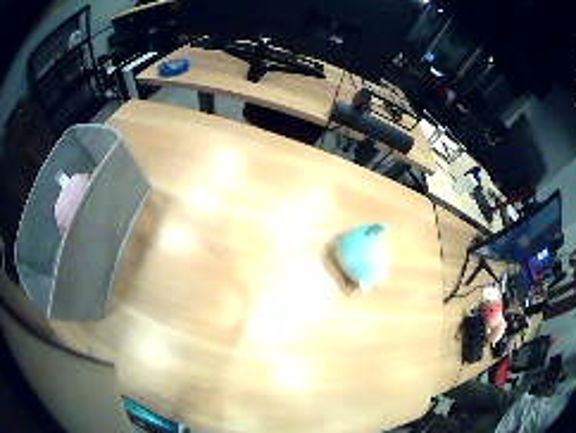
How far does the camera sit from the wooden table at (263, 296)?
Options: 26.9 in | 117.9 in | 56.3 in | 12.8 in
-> 12.8 in
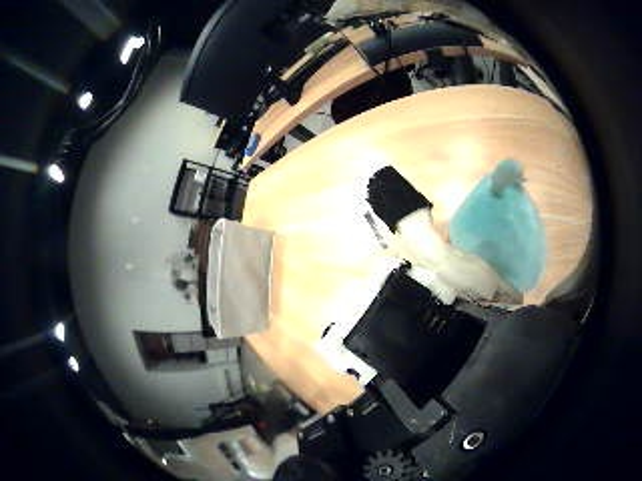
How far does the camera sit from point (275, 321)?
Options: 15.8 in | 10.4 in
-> 15.8 in
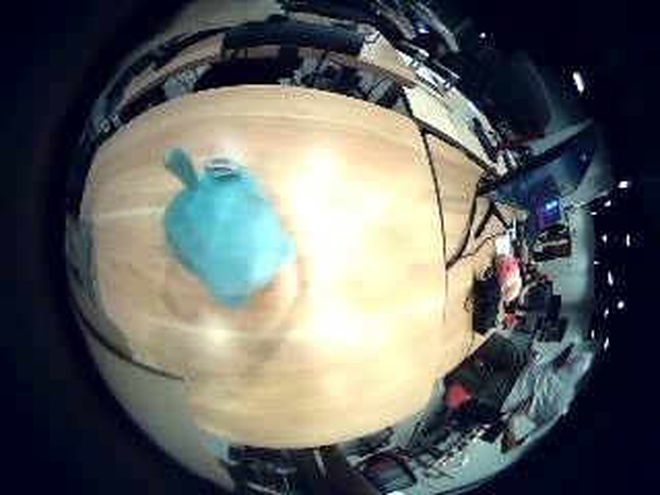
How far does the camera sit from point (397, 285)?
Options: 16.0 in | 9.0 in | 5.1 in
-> 9.0 in
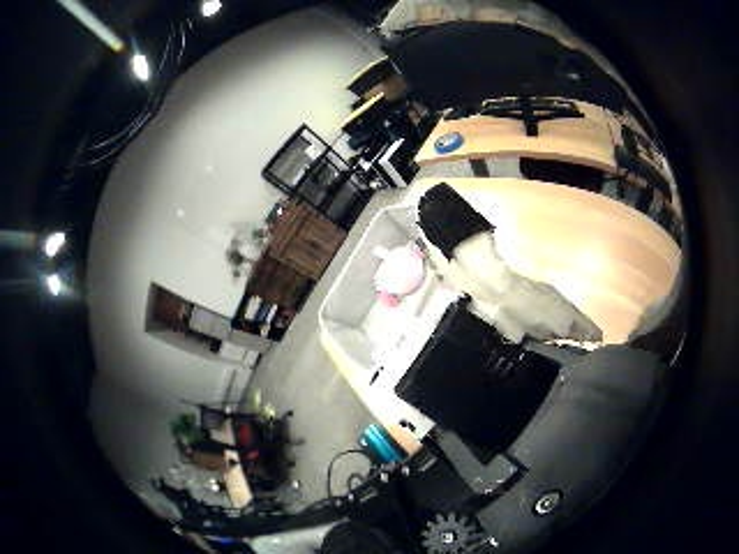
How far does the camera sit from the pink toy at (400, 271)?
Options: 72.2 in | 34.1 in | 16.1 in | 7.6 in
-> 16.1 in
